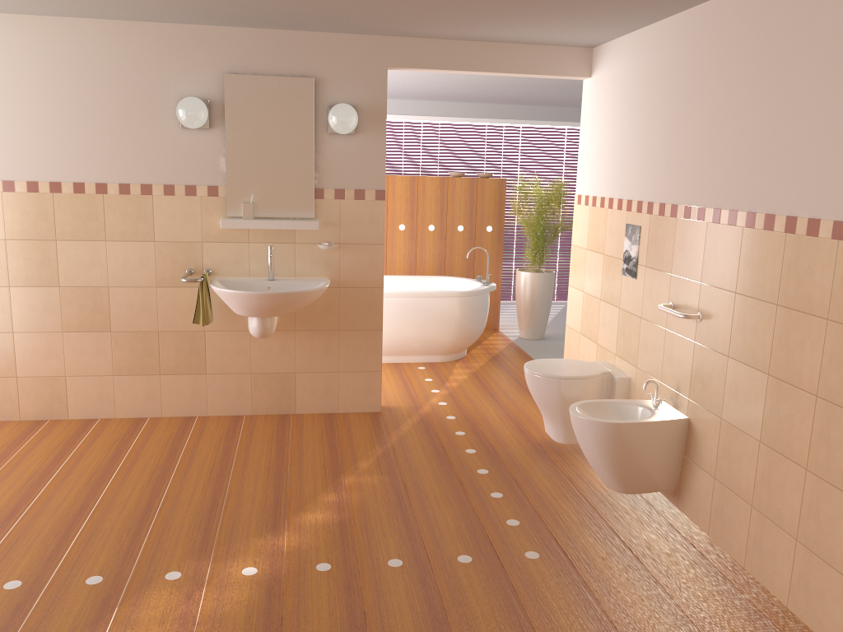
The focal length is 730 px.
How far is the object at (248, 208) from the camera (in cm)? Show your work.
Endpoints: (251, 193), (252, 219)
True size ~ 15.0 cm
Size in pixels = sqrt((252 - 251)**2 + (219 - 193)**2) = 26 px
Depth = focal length * true size / size in pixels = 730 * 15.0 / 26 = 421.2 cm
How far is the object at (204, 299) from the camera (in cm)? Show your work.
Endpoints: (206, 273), (198, 324)
True size ~ 29.3 cm
Size in pixels = sqrt((206 - 198)**2 + (324 - 273)**2) = 52 px
Depth = focal length * true size / size in pixels = 730 * 29.3 / 52 = 411.3 cm
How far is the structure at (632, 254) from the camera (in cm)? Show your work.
Endpoints: (633, 224), (628, 276)
True size ~ 27.8 cm
Size in pixels = sqrt((633 - 628)**2 + (276 - 224)**2) = 52 px
Depth = focal length * true size / size in pixels = 730 * 27.8 / 52 = 390.3 cm
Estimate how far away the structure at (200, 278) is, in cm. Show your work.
Endpoints: (183, 275), (210, 275)
True size ~ 15.3 cm
Size in pixels = 210 - 183 = 27 px
Depth = focal length * true size / size in pixels = 730 * 15.3 / 27 = 413.7 cm
